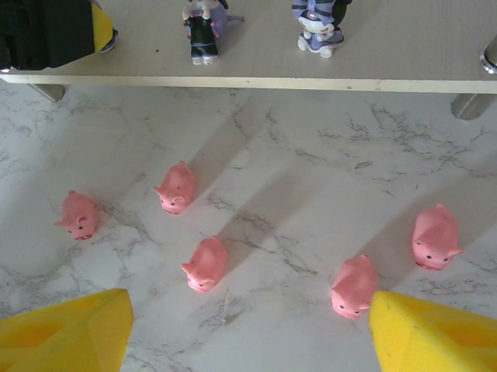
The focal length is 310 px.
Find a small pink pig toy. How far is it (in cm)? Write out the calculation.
Pixel: (204, 269)
Edge pixels: (189, 285), (223, 245)
Apparent span = √((223 − 189)² + (285 − 245)²) = 52 px
Physical span ≈ 4.4 cm
Depth = focal length × physical span ÷ apparent span = 310 × 4.4 ÷ 52 = 26.2 cm
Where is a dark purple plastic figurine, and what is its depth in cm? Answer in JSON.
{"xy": [206, 17], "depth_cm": 24.0}
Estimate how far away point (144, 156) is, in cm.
33.3
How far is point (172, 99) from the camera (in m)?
0.348
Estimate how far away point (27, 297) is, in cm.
31.3
